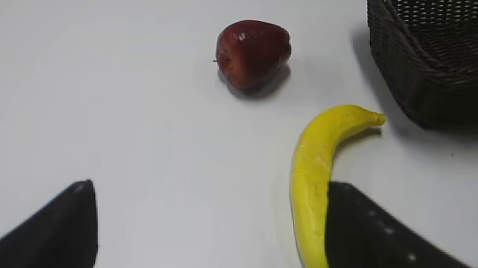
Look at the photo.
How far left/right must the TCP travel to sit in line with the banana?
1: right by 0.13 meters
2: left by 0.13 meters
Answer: 1
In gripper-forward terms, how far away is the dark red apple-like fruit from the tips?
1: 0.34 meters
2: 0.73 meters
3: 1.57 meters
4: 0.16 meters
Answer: 1
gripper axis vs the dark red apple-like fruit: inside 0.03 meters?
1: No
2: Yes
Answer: 1
